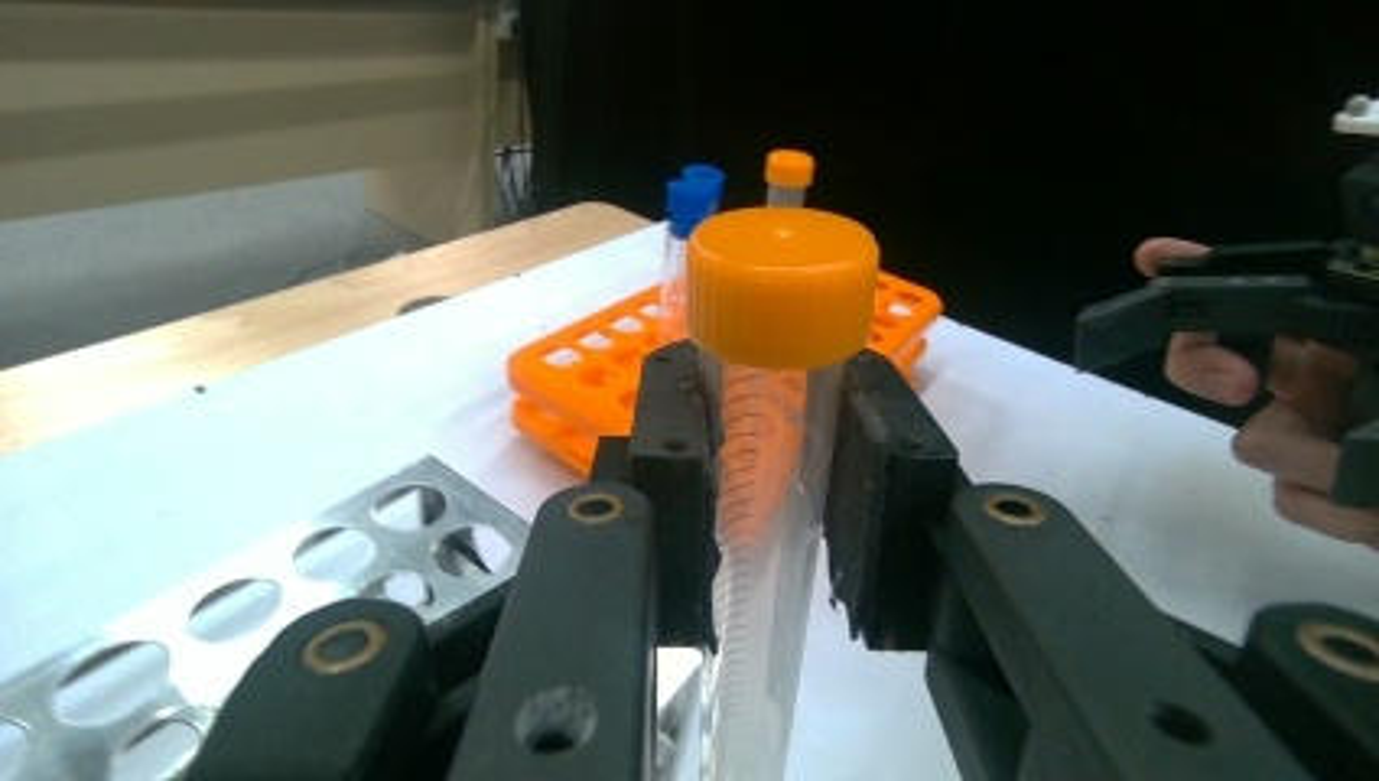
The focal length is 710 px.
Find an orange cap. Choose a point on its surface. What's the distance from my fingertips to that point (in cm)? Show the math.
Where the fingertips would meet: pixel (751, 403), depth ≈ 11.2 cm
Orange cap: pixel (782, 265), depth ≈ 7.8 cm
Forward = object depth - fingertip depth = 7.8 - 11.2 = -3.4 cm
Right of the fingertips ≈ 0.0 cm
Down from the fingertips ≈ -1.6 cm
Straight-line distance = sqrt(forward^2 + right^2 + down^2) = sqrt((-3.4)^2 + 0.0^2 + (-1.6)^2) = 3.8 cm
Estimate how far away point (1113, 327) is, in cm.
26.7
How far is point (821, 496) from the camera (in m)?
0.09
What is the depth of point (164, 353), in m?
0.38
